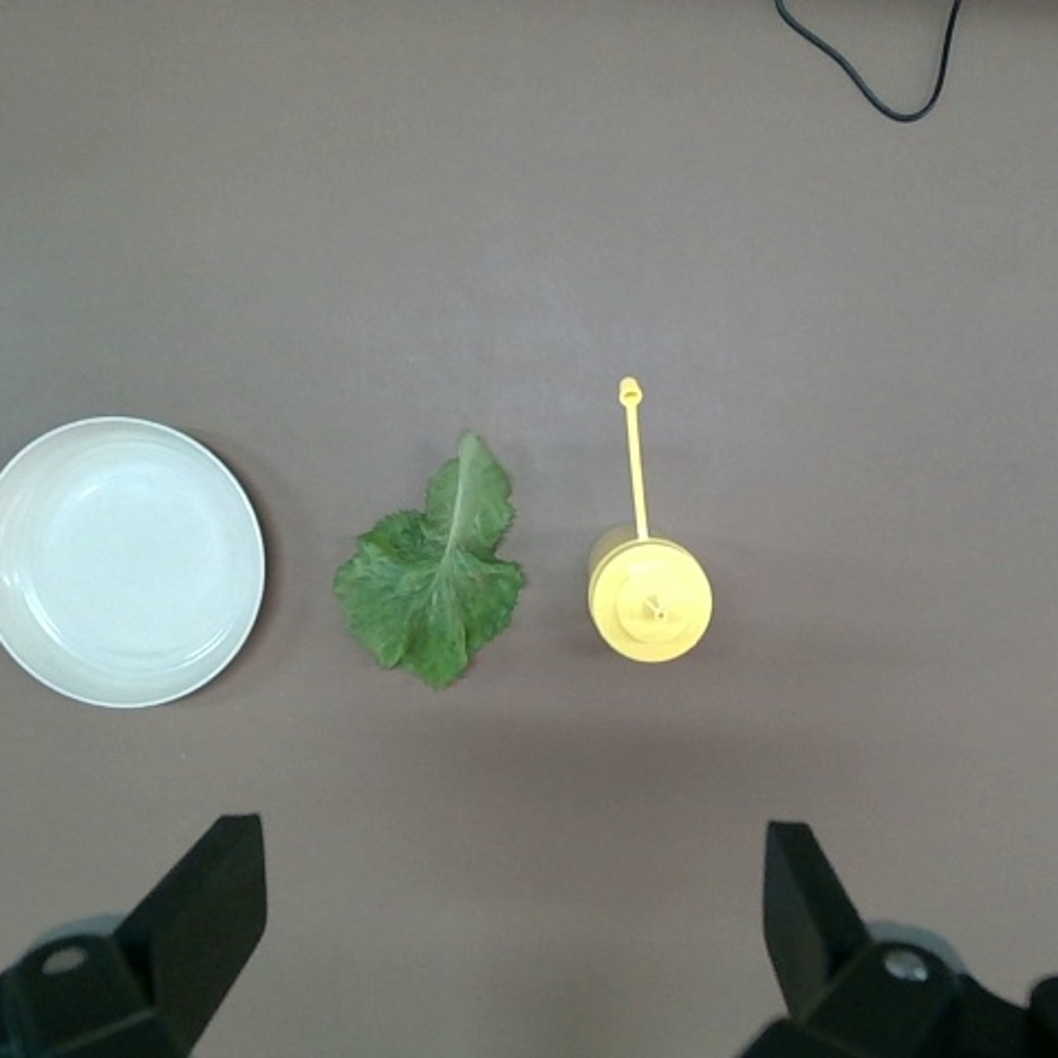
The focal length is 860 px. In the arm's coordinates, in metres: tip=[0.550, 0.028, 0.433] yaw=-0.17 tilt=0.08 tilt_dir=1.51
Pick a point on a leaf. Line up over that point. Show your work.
Leaf: pixel (424, 589)
Where the gripper would land: (563, 592)
Gap right in the image ≈ -0.093 m
Gap up in the image ≈ 0.006 m
Image right, in the arm's axes = (cos(yaw), sin(yaw)) = (cos(-0.17), sin(-0.17)) = (0.986, -0.169)
Image up, in the arm's axes = (-sin(yaw), cos(yaw)) = (0.169, 0.986)
Move = gap right · image right + gap up · image up = -0.093 · (0.986, -0.169) + 0.006 · (0.169, 0.986) = (-0.091, 0.022) m
Goal = tip + move = (0.550, 0.028) + (-0.091, 0.022) = (0.459, 0.050) m
Length of the move = √((-0.091)² + 0.022²) = 0.094 m
Lined up before the move (within 0.02 m)? 0.094 ≥ 0.02, so no
